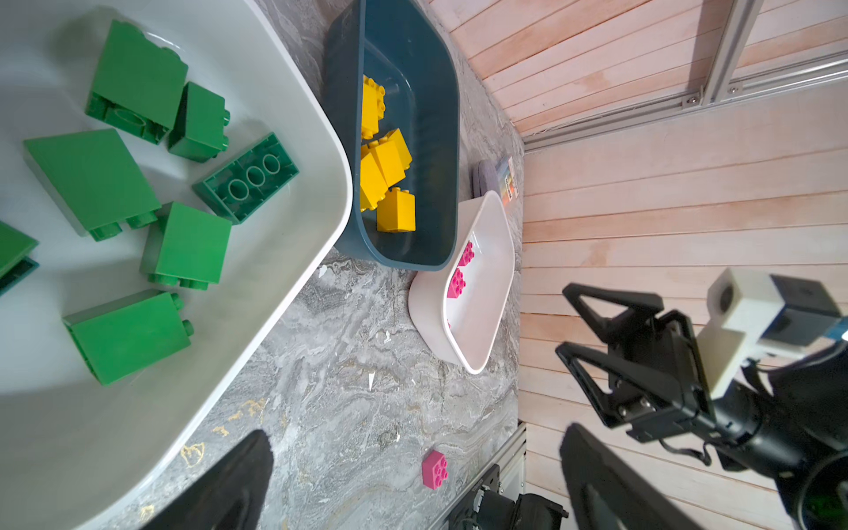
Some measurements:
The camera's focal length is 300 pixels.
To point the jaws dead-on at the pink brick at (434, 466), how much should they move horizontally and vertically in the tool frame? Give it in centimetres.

3.0 to the right; 31.4 down

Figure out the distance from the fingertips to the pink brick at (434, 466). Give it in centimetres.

36.9

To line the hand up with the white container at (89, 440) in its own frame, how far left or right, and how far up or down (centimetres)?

16.5 to the left; 5.2 down

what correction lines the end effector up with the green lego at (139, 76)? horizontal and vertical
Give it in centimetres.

14.1 to the left; 10.5 up

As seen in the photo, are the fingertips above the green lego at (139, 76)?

no

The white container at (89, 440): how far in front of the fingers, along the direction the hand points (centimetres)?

4.0

